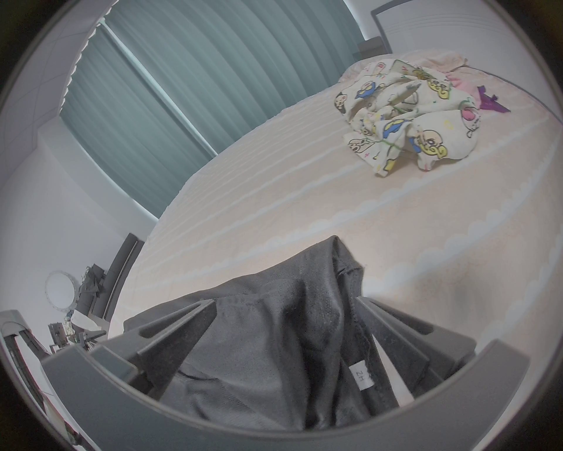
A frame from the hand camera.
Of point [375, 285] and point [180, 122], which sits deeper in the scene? My answer is point [180, 122].
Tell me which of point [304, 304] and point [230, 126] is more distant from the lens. Point [230, 126].
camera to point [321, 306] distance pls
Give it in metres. It's about 0.102 m away.
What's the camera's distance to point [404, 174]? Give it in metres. Estimated at 0.142 m.
